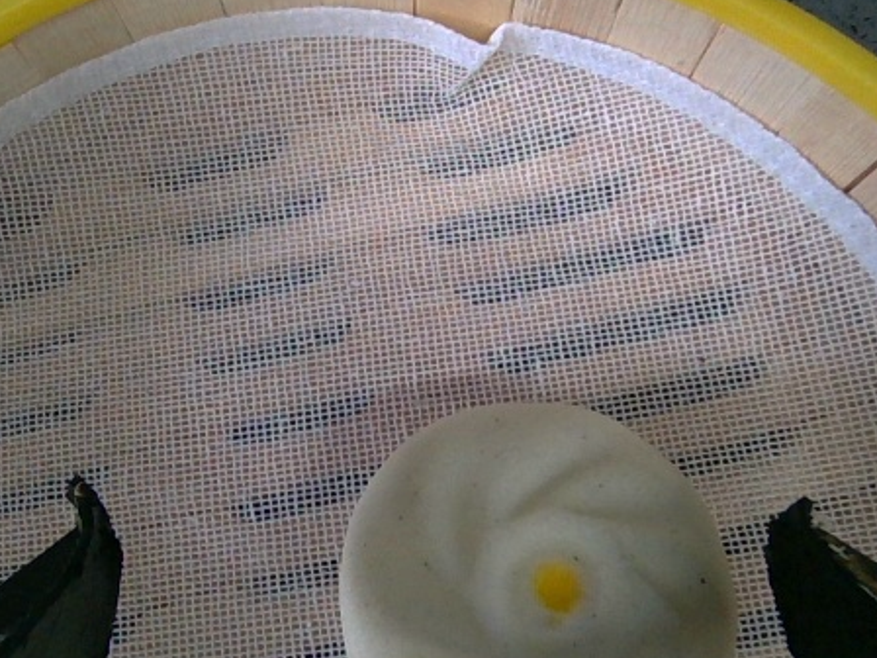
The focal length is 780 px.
What's the gripper-frame vertical offset between the gripper's line and the cream-white bun at [541, 604], in centimeters? -> down: 0.3
On which side, left or right, of the fingers is the cream-white bun at [541, 604]? -> right
